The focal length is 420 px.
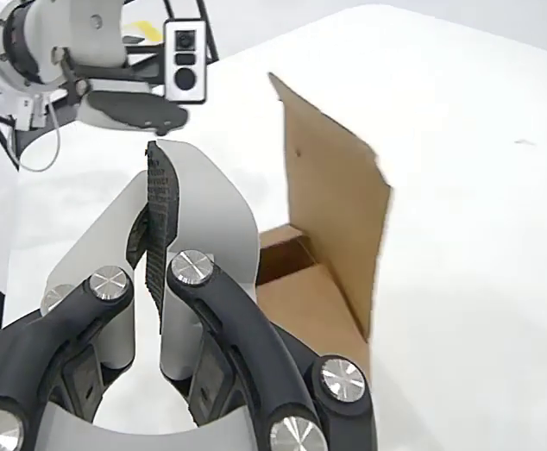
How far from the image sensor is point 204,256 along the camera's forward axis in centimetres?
8.9

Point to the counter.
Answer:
[539,202]

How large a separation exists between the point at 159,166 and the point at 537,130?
37.0 centimetres

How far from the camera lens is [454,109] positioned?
422 mm

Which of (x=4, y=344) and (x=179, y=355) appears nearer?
(x=4, y=344)

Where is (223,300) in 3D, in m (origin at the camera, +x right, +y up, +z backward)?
(-0.011, -0.015, -0.082)

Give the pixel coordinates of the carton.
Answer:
(316, 302)

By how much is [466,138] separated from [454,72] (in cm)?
11.2

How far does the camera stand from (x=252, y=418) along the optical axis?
71 mm

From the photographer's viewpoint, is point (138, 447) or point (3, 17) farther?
point (3, 17)

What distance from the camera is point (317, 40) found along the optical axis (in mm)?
583

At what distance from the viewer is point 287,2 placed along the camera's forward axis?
7.895 ft

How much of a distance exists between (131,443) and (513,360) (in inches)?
9.86

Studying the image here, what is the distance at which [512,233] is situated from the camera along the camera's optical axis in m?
0.320

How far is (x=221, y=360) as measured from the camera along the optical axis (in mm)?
81

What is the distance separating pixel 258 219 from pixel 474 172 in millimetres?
175

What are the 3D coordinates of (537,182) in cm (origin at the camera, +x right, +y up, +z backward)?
(18.7, 3.1, -34.6)

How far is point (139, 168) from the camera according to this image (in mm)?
454

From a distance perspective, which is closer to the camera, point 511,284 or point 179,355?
point 179,355
